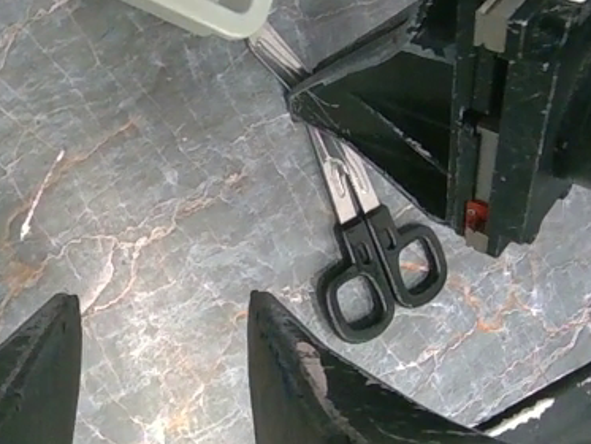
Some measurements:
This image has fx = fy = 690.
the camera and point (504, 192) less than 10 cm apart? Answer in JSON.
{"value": false}
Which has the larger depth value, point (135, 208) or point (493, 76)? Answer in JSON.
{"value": "point (135, 208)"}
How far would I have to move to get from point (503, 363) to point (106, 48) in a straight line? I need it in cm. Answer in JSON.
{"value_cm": 22.4}
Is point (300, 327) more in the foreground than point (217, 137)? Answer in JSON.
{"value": true}
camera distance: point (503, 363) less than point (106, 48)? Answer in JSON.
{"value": false}
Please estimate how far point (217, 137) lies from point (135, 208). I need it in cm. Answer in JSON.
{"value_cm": 4.2}
